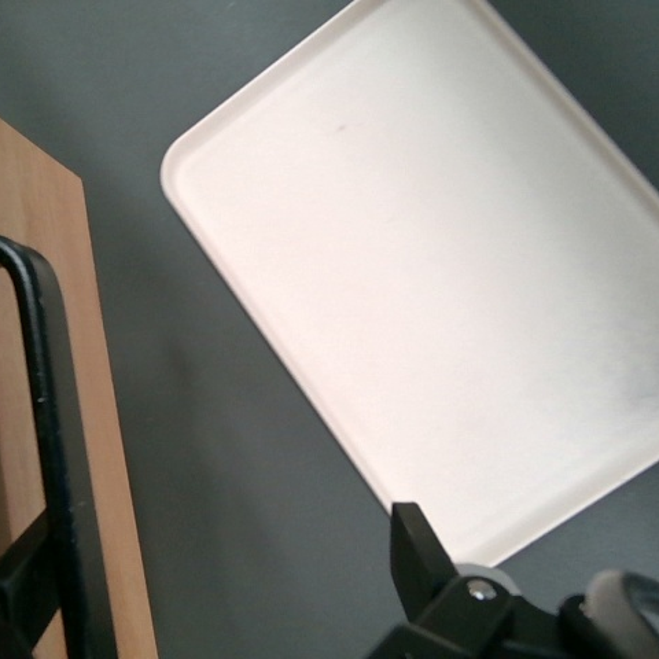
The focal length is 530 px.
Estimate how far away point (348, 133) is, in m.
0.389
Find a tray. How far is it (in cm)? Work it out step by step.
Pixel: (456, 264)
Edges: (305, 41), (618, 484)
Size in pixels = sqrt((618 - 305)^2 + (484 - 41)^2) = 542 px
Physical size ≈ 38.2 cm
Distance from the camera = focal length * physical size / size in pixels = 530 * 38.2 / 542 = 37.4 cm
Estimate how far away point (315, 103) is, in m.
0.395
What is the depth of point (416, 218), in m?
0.378
